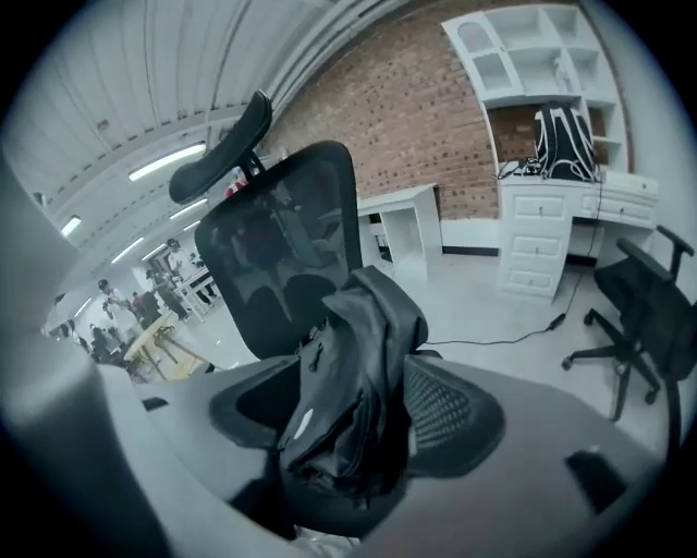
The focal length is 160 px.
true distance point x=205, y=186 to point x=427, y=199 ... 1.384 m
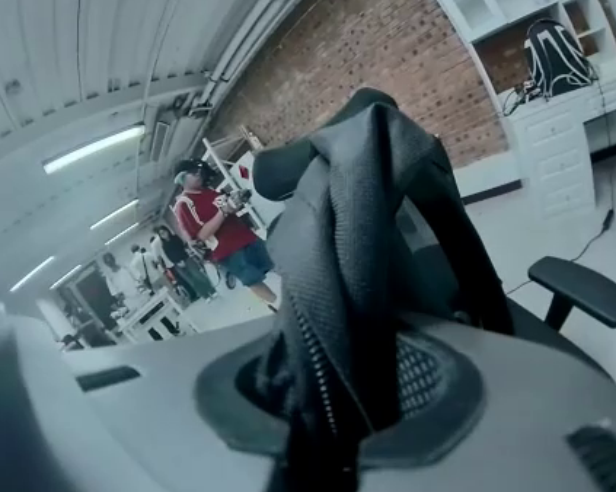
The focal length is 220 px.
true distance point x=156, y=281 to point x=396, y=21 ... 5.565 m
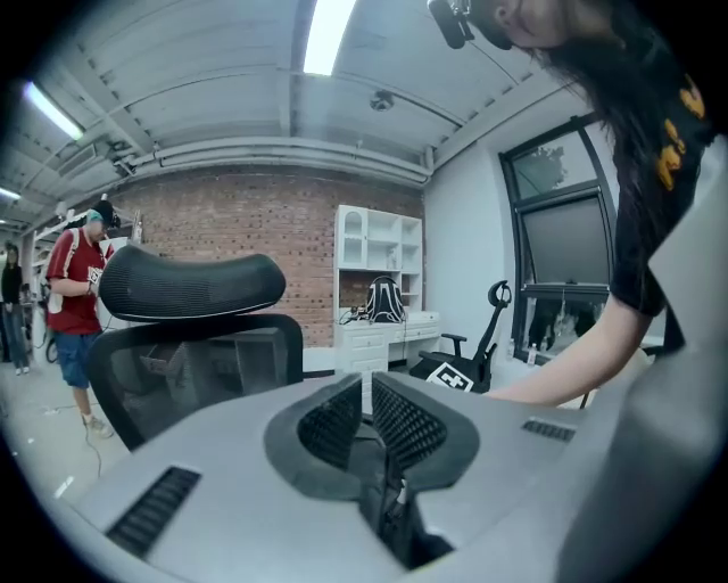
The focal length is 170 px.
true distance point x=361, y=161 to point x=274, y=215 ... 1.123 m
